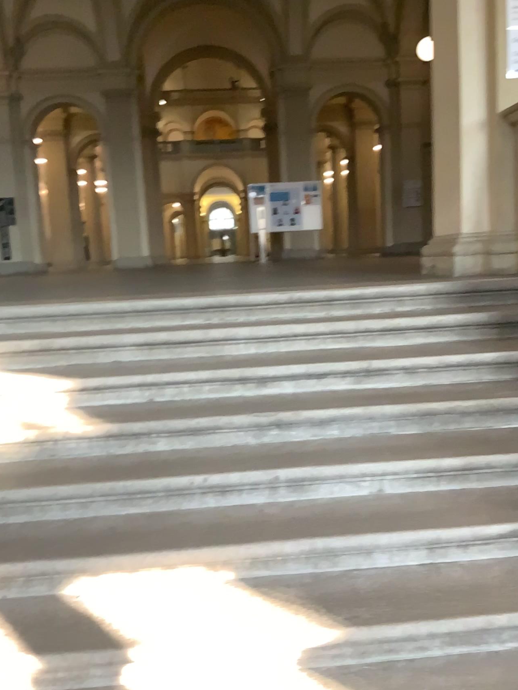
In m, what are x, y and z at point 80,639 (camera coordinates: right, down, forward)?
(-0.53, 0.87, 1.96)

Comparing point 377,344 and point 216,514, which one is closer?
point 216,514

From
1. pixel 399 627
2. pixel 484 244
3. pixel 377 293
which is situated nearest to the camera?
pixel 399 627

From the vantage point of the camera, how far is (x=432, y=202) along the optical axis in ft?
15.6

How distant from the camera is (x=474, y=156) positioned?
4.19 metres

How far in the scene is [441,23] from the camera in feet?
13.9

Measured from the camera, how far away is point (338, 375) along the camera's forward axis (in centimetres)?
309

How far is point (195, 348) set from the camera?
3340 millimetres

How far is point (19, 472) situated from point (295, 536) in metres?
1.16

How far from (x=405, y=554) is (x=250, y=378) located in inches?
45.1

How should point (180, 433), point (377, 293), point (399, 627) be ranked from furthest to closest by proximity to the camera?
point (377, 293) > point (180, 433) > point (399, 627)

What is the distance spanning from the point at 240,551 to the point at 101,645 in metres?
0.54

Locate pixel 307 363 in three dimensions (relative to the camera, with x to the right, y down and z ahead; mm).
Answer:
(240, 89, 3186)

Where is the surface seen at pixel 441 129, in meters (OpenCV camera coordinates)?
(1.27, -1.51, 4.47)

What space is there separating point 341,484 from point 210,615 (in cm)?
73

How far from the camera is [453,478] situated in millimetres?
2534

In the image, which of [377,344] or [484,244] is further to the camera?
[484,244]

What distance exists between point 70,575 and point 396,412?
1.47m

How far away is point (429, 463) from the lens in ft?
8.56

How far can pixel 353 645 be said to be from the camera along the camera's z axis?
78.7 inches

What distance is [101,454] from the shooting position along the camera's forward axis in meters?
2.70

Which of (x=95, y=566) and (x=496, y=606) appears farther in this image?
(x=95, y=566)

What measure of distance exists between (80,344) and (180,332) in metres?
0.51
